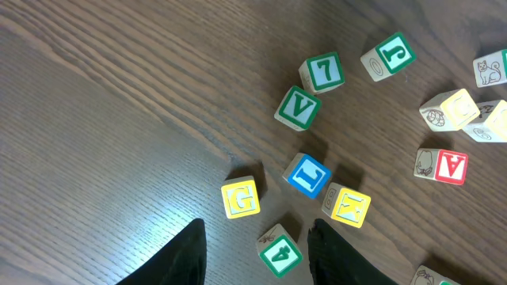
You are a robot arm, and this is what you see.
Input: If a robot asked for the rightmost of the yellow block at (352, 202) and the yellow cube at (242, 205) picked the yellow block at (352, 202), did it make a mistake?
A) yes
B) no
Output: B
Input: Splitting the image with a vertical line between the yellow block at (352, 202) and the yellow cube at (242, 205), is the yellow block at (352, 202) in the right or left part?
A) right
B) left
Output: A
